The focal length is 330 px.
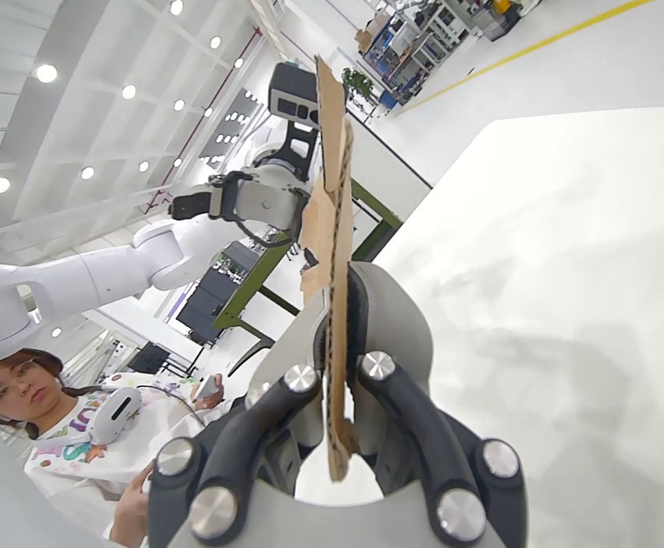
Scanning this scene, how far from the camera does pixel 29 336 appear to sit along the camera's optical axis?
503 millimetres

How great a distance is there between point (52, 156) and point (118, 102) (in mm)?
1192

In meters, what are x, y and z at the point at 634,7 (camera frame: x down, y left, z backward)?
(-1.267, -1.413, -1.319)

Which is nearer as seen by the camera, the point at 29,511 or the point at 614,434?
the point at 614,434

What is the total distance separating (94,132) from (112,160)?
642 mm

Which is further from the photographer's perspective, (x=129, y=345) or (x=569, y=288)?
(x=129, y=345)

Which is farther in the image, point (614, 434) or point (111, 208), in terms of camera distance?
point (111, 208)

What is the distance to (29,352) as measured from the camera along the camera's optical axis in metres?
0.84

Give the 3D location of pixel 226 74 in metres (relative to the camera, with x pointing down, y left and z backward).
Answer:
(-3.608, 1.895, -6.021)

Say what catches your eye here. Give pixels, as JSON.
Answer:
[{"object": "carton", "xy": [335, 212]}]

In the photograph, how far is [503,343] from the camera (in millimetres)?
281

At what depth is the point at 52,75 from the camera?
13.015 feet

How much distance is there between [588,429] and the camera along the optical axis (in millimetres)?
182

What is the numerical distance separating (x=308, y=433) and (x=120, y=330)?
5481mm

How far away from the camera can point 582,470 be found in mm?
172

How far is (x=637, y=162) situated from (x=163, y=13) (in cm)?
596.2

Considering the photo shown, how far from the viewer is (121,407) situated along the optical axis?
0.86 metres

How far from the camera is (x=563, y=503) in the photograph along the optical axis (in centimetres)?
17.1
